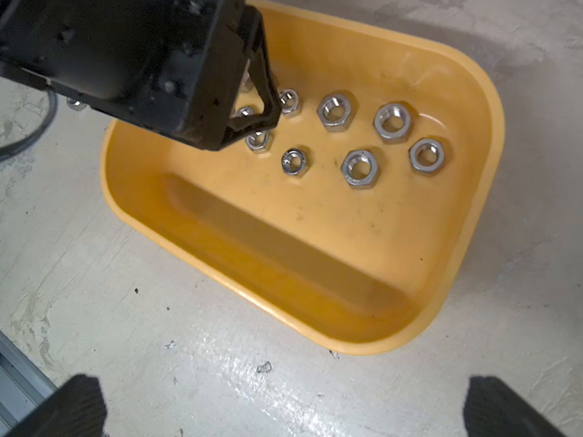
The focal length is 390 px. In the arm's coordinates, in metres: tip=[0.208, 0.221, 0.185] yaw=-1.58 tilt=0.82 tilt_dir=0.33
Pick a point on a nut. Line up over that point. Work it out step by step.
Nut: pixel (361, 156)
Going straight down, the gripper lands at: (358, 356)
Error right in the image ~ 0.000 m
Error up in the image ~ 0.117 m
Image right, in the arm's axes = (cos(yaw), sin(yaw)) = (cos(-1.58), sin(-1.58)) = (-0.009, -1.000)
Image up, in the arm's axes = (-sin(yaw), cos(yaw)) = (1.000, -0.009)
Move = error right * image right + error up * image up = 0.000 * (-0.009, -1.000) + 0.117 * (1.000, -0.009) = (0.117, -0.001) m
Target = tip + move = (0.208, 0.221) + (0.117, -0.001) = (0.325, 0.220) m
Distance to move = sqrt(0.117**2 + (-0.001)**2) = 0.117 m
Already lined up (within 0.02 m)? 0.117 >= 0.02, so no
